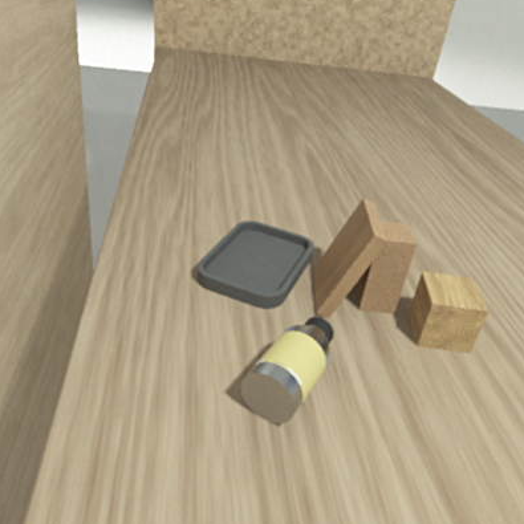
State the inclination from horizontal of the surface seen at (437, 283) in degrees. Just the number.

0

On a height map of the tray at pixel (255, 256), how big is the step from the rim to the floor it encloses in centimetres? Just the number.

1.1

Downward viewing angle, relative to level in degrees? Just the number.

33

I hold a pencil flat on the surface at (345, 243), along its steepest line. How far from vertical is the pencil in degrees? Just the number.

21

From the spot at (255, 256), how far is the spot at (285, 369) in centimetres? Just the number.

23.1

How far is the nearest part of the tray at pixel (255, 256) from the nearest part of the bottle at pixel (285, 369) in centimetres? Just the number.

5.8

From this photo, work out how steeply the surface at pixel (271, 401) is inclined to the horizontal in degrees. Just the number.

90

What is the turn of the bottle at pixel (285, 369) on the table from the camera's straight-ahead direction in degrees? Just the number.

26

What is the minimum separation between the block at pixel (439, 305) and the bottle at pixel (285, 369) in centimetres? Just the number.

9.9

